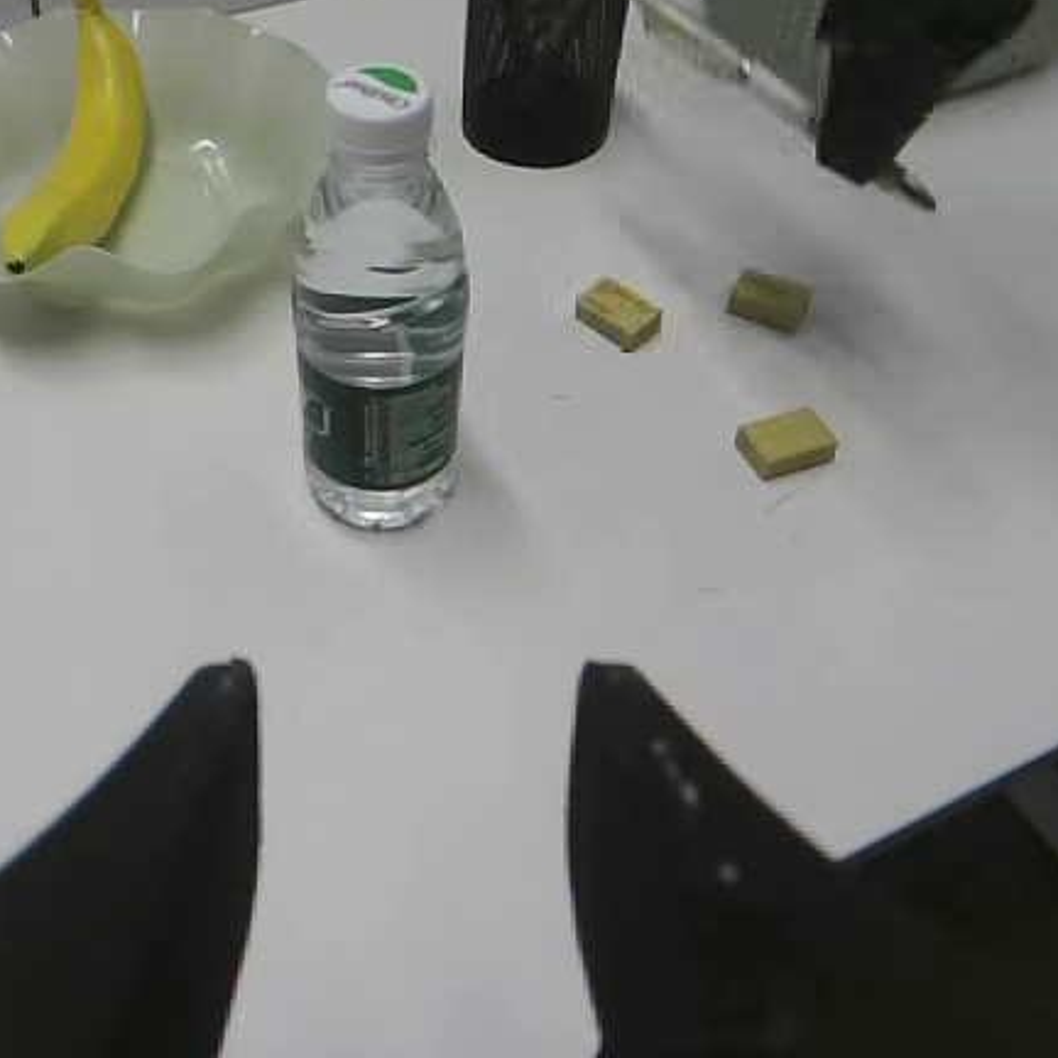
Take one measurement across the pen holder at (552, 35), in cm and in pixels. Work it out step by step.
Real size ~ 7.5 cm
Edges: (466, 28), (623, 39)
Apparent size = sqrt((623 - 466)**2 + (39 - 28)**2) = 157 px
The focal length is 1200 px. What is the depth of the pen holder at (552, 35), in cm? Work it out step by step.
Depth = focal length * real size / apparent size = 1200 * 7.5 / 157 = 57.3 cm
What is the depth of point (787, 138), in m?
0.63
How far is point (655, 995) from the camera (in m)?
0.09
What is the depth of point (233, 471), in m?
0.47
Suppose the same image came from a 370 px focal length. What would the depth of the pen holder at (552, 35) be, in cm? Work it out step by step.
Depth = focal length * real size / apparent size = 370 * 7.5 / 157 = 17.7 cm
